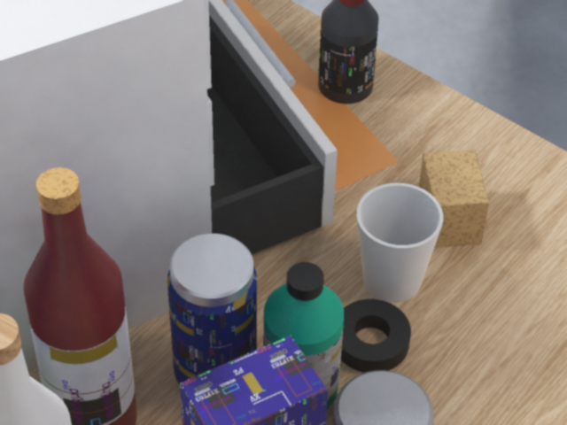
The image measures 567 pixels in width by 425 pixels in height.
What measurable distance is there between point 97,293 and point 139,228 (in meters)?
0.145

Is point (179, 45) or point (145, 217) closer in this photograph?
point (179, 45)

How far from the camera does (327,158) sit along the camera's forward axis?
4.261 ft

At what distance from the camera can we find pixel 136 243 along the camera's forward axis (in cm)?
122.2

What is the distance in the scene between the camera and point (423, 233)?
131.9cm

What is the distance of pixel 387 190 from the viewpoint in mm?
1301

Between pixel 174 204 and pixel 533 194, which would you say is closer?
pixel 174 204

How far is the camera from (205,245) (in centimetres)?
117.4

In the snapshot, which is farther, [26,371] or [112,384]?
[112,384]

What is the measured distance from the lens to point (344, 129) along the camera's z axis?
147.5 centimetres

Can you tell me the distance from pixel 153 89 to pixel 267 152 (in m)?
0.322

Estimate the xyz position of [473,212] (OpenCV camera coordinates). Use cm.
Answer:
(17.8, 0.0, 133.8)

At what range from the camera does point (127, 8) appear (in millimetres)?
1046

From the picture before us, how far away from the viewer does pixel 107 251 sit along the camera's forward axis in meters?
1.211

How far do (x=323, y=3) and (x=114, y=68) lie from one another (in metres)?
2.024

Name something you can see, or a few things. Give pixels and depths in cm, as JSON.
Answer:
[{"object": "bottle", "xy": [79, 312], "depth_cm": 107.3}, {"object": "jar", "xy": [211, 304], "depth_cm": 114.6}]

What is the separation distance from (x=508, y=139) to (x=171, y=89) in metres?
0.480

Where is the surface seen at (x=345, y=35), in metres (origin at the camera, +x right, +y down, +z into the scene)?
(0.062, -0.177, 1.430)
